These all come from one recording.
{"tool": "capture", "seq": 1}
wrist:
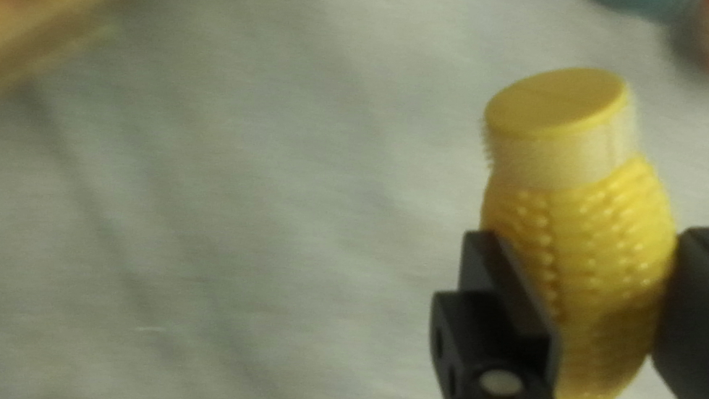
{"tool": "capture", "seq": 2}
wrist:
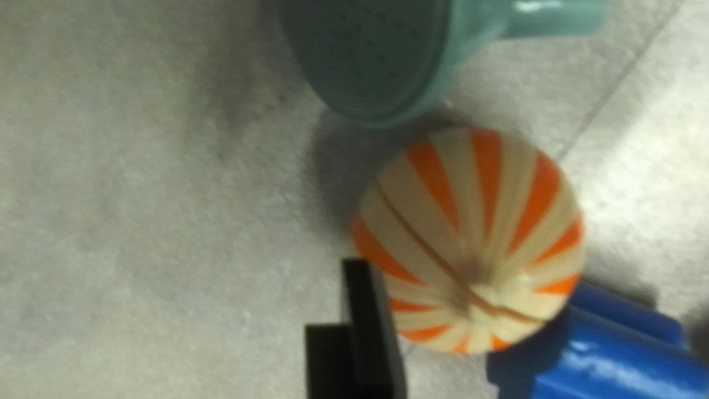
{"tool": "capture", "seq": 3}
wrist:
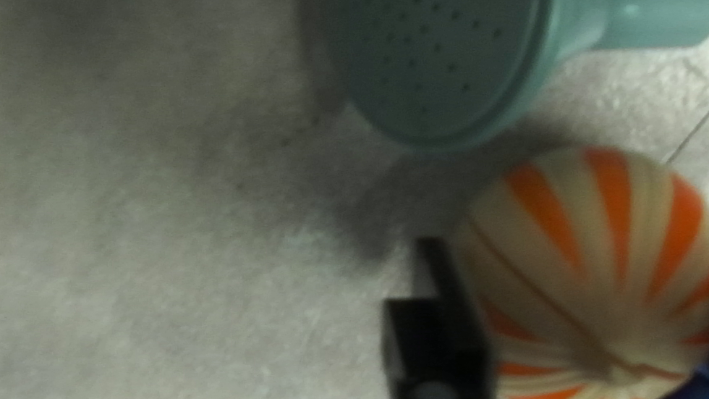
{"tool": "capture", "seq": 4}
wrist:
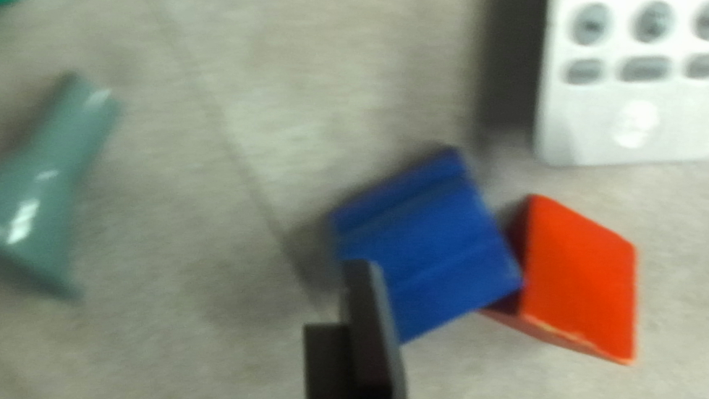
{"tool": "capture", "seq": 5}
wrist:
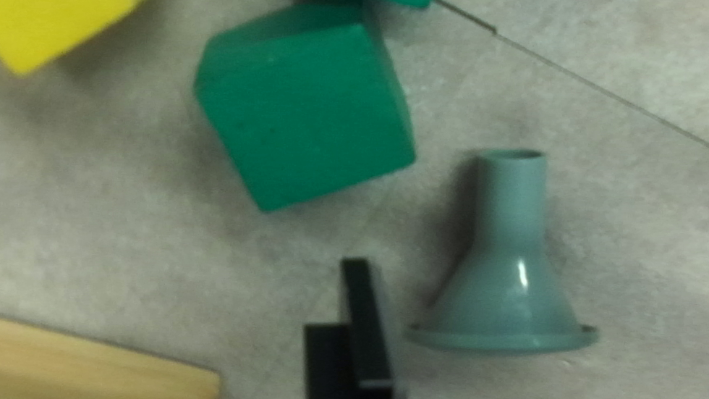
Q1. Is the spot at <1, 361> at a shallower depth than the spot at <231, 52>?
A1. nope

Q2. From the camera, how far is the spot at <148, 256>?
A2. 22.8 cm

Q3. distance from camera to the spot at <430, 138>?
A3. 20.6 cm

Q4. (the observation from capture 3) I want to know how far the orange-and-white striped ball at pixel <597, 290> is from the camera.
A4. 12.5 cm

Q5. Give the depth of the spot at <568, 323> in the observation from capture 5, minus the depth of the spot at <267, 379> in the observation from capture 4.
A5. -5.6 cm

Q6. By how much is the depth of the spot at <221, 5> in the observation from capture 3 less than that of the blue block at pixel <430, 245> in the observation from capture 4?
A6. 4.9 cm

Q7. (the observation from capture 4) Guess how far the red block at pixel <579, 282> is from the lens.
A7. 21.9 cm

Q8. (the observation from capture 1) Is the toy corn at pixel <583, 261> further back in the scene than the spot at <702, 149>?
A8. nope

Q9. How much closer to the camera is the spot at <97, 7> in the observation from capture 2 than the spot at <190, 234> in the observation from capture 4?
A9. 4.8 cm

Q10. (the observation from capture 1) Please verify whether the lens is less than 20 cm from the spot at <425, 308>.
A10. nope

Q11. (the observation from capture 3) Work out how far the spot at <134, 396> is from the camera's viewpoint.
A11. 18.4 cm

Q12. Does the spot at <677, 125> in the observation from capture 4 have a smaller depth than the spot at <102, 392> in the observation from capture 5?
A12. yep

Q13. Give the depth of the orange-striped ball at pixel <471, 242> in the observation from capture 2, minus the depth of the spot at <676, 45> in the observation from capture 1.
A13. -15.2 cm

